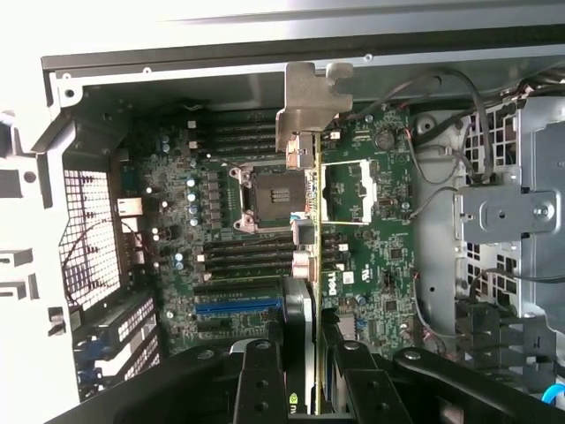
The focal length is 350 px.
Prompt: Looking at this photo, would you say the surface at column 373, row 348 is nearer to the camera than the surface at column 71, row 148? True or false?
Response: False

Prompt: The surface at column 41, row 14 and the surface at column 63, row 50: which of them is farther from the lens? Tell me briefly.
Response: The surface at column 41, row 14 is the farther one.

Prompt: What depth does the camera see the surface at column 441, row 238 at? Tell me briefly.
Response: The camera is 39.6 cm from the surface at column 441, row 238.

Prompt: How far does the surface at column 119, row 245 lie from the point of view of this shot? Tell me briefly.
Response: I'd say 34.1 cm.

Prompt: What depth would a depth sensor at the camera report for the surface at column 353, row 220? Tell me briefly.
Response: Looks like 37.5 cm.

Prompt: How far apart, point to point, are the surface at column 41, row 14 and the surface at column 373, row 348? Tell me briefly.
Response: Straight line: 51.3 cm.

